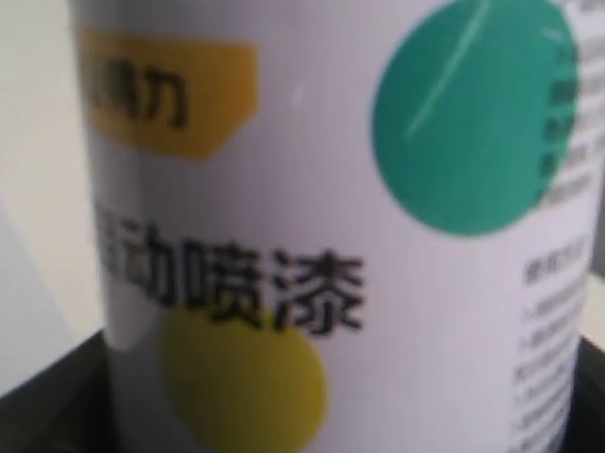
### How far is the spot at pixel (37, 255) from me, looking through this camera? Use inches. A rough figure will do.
17 in from the camera.

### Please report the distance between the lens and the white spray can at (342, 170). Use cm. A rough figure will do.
The white spray can at (342, 170) sits about 6 cm away.

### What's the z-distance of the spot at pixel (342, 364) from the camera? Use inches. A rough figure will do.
About 3 in.

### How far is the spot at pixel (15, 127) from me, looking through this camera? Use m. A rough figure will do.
The camera is 0.48 m from the spot at pixel (15, 127).

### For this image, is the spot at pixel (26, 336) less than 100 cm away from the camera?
Yes

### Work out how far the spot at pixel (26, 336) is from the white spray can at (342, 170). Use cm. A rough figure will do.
About 37 cm, straight-line.

